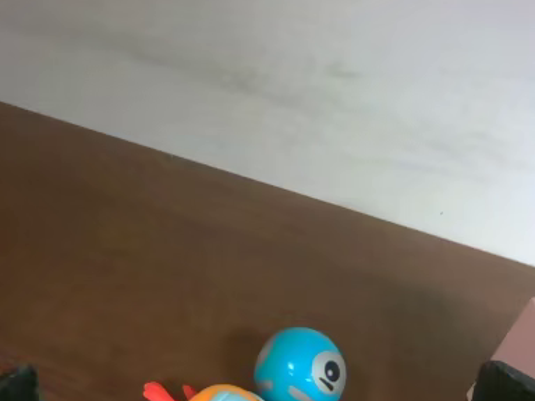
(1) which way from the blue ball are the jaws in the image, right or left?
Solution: left
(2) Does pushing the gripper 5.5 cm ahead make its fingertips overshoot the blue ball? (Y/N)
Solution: N
